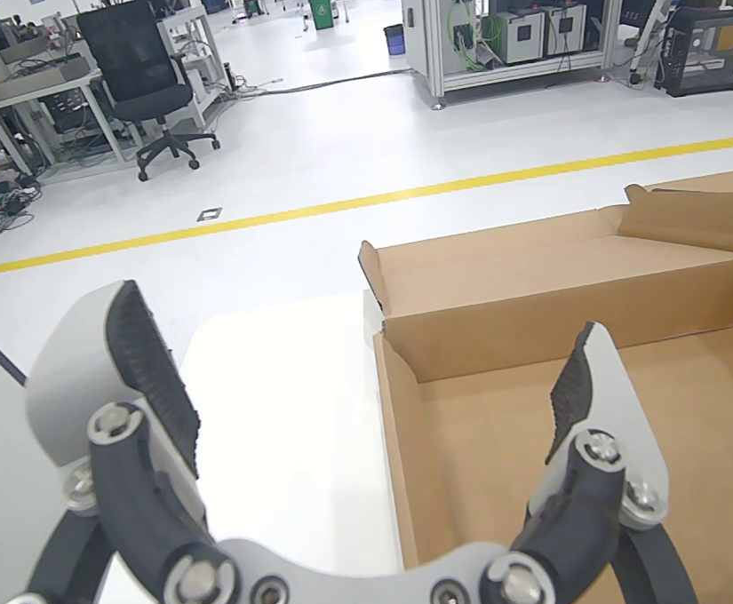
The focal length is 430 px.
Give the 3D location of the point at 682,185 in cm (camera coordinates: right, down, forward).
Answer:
(40.7, -15.0, 53.8)

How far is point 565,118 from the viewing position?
2436mm

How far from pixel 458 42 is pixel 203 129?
1910 millimetres

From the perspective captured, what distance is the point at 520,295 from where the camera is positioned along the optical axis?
349 millimetres

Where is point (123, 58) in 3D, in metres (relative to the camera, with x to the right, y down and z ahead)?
(-1.551, -1.560, 2.611)

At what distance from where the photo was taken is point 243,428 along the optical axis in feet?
1.236

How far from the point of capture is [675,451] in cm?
29.1

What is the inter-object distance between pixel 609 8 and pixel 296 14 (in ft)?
15.121

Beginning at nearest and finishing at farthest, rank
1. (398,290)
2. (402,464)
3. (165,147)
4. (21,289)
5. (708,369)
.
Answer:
(402,464) → (708,369) → (398,290) → (21,289) → (165,147)

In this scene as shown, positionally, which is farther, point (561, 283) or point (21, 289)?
point (21, 289)

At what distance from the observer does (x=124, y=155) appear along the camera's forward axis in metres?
3.143

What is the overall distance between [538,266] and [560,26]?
3.083m

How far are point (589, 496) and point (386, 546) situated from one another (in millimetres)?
255

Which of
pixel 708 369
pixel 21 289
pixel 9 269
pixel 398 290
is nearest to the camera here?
pixel 708 369

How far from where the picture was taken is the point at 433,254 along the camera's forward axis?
566 mm

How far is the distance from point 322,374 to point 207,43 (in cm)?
429.6

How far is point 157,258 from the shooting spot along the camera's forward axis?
78.37 inches

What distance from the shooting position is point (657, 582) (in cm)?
7.0

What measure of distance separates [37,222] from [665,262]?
129.40 inches

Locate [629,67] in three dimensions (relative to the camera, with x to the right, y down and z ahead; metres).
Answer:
(1.801, -1.609, 2.844)

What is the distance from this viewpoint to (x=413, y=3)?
9.031ft

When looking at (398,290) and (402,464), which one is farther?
(398,290)
